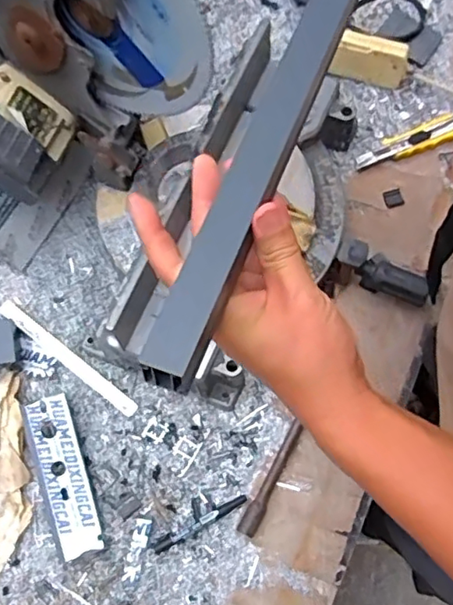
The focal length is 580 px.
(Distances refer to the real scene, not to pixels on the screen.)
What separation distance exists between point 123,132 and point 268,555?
0.544 meters

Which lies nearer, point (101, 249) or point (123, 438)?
point (123, 438)

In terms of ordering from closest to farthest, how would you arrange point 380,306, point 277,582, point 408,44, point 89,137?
point 277,582 → point 89,137 → point 380,306 → point 408,44

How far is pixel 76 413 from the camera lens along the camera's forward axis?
76.7 centimetres

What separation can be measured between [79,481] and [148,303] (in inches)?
9.59

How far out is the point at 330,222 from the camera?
0.796 m

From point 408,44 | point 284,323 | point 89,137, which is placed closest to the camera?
point 284,323

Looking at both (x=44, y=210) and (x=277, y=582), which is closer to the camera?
(x=277, y=582)

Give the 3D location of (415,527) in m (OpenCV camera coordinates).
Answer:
(0.114, 0.134, 0.324)

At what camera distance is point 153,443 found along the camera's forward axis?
74.2 centimetres

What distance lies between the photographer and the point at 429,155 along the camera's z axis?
2.938ft

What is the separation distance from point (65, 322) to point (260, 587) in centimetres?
43.7

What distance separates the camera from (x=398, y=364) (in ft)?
2.528

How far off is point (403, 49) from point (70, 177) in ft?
1.710

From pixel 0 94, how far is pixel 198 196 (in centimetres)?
41.6

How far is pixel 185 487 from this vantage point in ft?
2.352

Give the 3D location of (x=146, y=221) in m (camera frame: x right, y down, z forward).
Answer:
(-0.050, -0.047, 0.376)

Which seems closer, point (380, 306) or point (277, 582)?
point (277, 582)

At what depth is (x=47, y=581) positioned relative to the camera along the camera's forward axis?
0.693 m

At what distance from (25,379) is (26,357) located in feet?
0.102

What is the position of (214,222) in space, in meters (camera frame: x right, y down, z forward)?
(-0.007, -0.044, 0.350)

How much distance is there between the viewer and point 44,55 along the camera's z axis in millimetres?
655

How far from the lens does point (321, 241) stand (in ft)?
2.573
